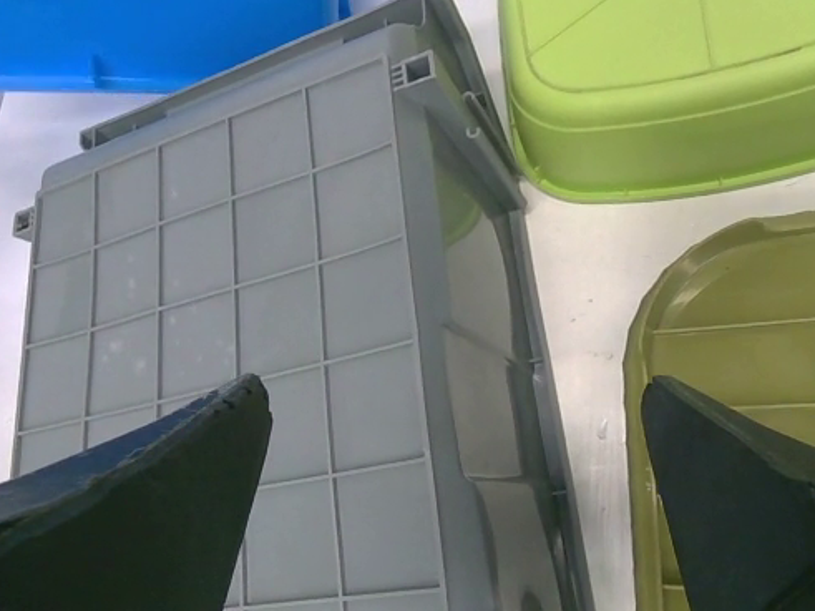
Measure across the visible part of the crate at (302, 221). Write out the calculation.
Actual size ≈ 31.2 cm
Opposite edges: (19, 432), (543, 339)
Size in the image = √((543 - 19)² + (432 - 339)²) = 532 px
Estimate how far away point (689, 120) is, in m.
0.37
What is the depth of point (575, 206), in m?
0.45
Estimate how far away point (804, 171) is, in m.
0.40
